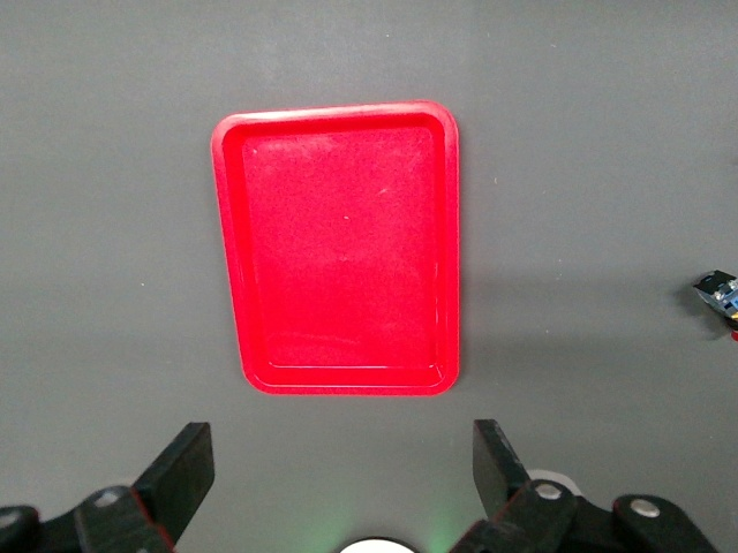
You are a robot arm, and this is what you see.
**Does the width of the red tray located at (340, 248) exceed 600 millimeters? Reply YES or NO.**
NO

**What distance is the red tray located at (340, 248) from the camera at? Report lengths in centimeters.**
52.5

